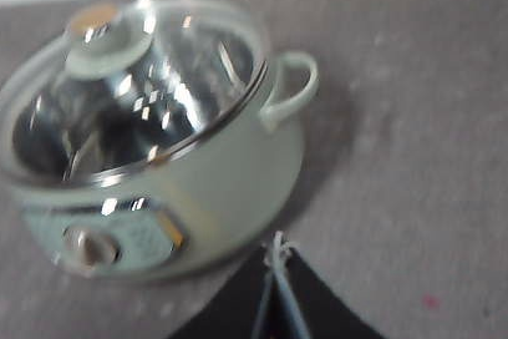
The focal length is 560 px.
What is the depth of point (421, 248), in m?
0.43
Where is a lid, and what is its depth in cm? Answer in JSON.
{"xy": [172, 89], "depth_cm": 52.2}
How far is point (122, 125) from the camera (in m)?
0.53
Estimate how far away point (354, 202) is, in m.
0.48
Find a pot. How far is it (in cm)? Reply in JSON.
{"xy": [143, 141], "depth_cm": 54.6}
